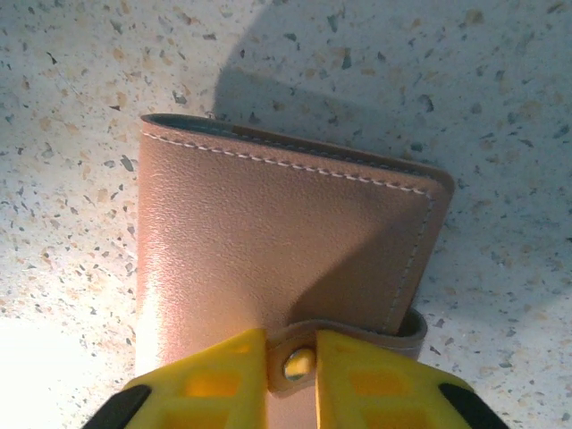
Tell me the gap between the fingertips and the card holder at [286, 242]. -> 31 millimeters
